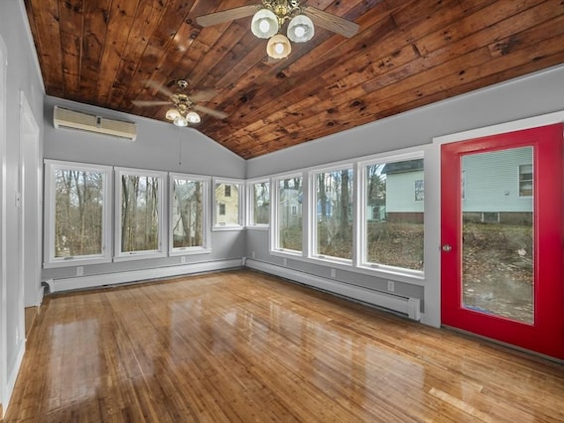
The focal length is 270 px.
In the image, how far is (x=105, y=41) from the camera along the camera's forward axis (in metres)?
2.74

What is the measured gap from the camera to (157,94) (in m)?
3.99

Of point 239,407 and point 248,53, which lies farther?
point 248,53

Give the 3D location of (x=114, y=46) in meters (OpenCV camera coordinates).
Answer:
(-1.77, -1.74, 2.82)

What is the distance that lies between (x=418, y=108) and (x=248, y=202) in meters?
4.03

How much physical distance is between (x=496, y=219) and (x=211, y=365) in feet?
10.1

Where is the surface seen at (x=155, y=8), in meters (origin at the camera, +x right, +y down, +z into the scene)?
(-1.09, -1.75, 2.31)

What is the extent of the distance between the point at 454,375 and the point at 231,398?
1.76 m

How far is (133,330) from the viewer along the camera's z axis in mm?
2920

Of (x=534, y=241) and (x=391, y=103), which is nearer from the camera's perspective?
(x=534, y=241)

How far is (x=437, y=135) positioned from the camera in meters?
3.23

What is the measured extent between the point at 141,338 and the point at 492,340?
354 cm

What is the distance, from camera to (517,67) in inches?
99.5

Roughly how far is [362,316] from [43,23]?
180 inches

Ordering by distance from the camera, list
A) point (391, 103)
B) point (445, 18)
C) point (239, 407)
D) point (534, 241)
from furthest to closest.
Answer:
point (391, 103) → point (534, 241) → point (445, 18) → point (239, 407)

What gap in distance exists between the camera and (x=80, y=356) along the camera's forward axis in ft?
7.74

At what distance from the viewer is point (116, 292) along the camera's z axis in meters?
4.28

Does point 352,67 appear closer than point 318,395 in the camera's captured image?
No

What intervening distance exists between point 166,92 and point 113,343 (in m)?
3.22

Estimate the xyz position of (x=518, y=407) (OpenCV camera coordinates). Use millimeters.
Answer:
(1586, 1319, 1921)

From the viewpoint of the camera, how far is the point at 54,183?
4077 millimetres

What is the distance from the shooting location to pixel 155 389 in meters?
1.95

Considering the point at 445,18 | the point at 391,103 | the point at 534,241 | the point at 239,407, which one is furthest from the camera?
the point at 391,103
